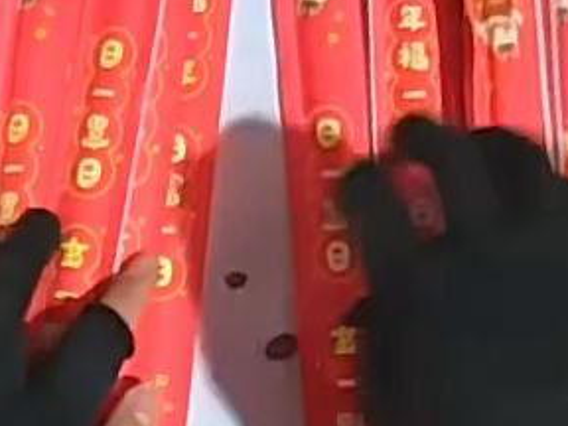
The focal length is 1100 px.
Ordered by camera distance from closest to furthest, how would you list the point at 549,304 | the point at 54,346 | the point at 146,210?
the point at 549,304
the point at 54,346
the point at 146,210

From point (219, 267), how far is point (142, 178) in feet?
0.151

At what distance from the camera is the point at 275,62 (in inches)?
17.75

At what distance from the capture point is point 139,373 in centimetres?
40.8

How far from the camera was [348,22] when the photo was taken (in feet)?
1.492

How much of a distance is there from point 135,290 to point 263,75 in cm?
10.7

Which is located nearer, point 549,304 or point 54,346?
point 549,304

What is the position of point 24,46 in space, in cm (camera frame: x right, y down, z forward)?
(-10.6, -6.8, 44.5)

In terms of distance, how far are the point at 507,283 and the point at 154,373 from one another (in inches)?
5.64

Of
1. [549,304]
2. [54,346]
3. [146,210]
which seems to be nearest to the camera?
[549,304]

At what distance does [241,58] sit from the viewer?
0.449 m

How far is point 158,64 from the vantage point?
440 mm

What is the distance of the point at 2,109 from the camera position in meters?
0.439

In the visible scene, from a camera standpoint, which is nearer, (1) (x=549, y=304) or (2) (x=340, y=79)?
(1) (x=549, y=304)

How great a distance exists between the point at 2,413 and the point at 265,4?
19.9cm

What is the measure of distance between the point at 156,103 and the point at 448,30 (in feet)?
0.404

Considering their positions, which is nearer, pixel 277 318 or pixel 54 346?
pixel 54 346

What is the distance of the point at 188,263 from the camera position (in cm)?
42.3

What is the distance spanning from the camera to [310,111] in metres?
0.446

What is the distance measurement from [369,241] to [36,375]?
5.10 inches

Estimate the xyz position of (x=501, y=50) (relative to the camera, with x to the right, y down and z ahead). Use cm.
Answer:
(8.6, -6.5, 44.5)

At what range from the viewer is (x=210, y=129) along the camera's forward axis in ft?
1.440

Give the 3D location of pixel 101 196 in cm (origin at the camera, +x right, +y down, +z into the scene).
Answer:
(-7.1, -0.7, 42.4)
